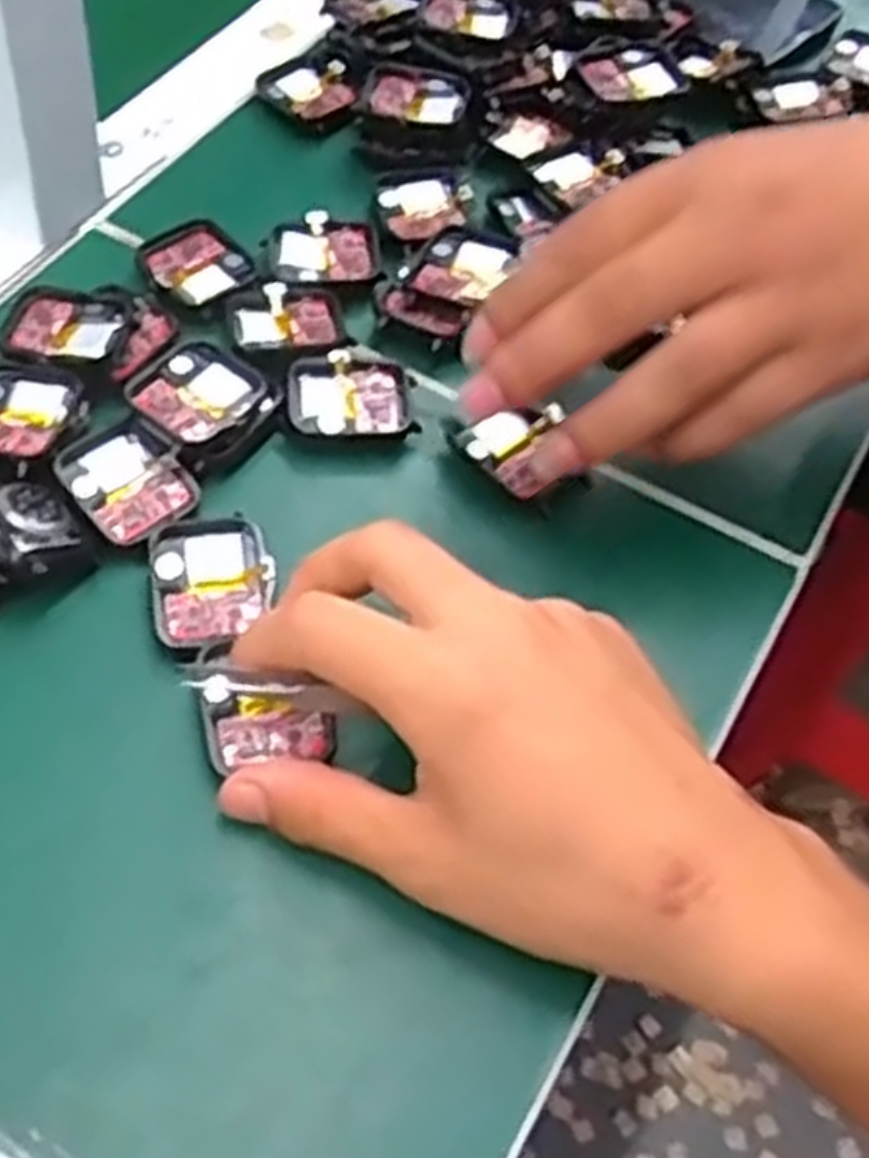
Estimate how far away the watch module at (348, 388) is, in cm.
43.0
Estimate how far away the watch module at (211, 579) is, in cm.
37.5
